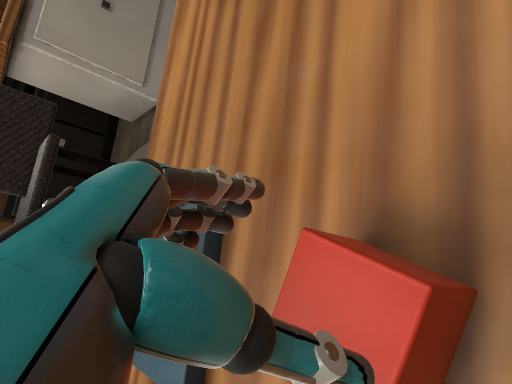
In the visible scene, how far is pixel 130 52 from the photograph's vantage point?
178.2 centimetres

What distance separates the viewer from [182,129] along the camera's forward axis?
0.439m

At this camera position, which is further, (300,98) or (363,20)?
(300,98)

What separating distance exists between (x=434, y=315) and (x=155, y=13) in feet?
7.252

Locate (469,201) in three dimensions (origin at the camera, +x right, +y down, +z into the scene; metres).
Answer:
(0.107, 0.005, 0.161)

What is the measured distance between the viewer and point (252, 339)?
6.5 centimetres

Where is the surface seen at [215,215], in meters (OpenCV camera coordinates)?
(-0.018, 0.010, 0.139)

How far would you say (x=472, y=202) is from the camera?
16.0 cm

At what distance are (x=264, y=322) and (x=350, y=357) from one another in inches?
1.19

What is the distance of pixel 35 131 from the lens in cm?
150.5

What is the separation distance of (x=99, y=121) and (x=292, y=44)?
239.1 cm

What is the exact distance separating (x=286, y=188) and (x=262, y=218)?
3.5cm

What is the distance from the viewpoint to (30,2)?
1.499 meters

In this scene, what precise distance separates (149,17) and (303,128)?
200.4cm

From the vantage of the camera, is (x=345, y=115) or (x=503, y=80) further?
(x=345, y=115)

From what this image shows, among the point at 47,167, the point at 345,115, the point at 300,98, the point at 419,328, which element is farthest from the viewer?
the point at 47,167

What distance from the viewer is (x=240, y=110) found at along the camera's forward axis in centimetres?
34.0

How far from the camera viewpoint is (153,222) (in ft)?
0.228

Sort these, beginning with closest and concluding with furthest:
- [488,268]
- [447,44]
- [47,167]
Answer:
1. [488,268]
2. [447,44]
3. [47,167]

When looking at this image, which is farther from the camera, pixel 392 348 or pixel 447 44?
pixel 447 44

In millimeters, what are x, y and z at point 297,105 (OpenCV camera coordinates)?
(36, -74, 274)

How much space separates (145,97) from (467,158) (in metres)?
1.905

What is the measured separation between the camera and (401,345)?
4.64 inches
